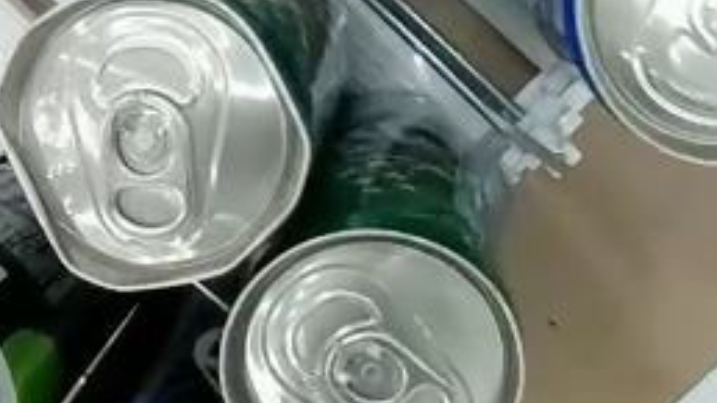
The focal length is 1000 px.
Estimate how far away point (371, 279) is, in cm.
16.4
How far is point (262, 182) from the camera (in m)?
0.158
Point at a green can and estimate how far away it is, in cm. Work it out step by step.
Location: (376, 371)
Opposite edges: (283, 251), (520, 379)
Span in the image = sqrt((520 - 283)^2 + (379 - 251)^2) = 269 px
Physical span: about 4.6 cm
Depth = focal length * physical span / span in the image = 1000 * 4.6 / 269 = 17.1 cm
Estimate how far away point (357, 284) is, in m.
0.164
